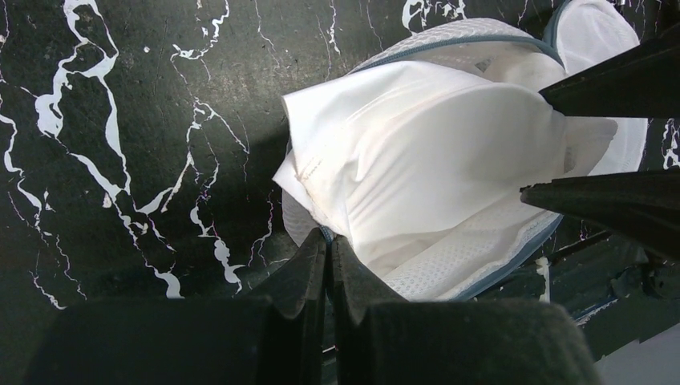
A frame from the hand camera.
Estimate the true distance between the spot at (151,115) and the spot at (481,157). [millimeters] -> 171 mm
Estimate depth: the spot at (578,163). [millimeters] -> 171 mm
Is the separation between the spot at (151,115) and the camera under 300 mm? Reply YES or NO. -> YES
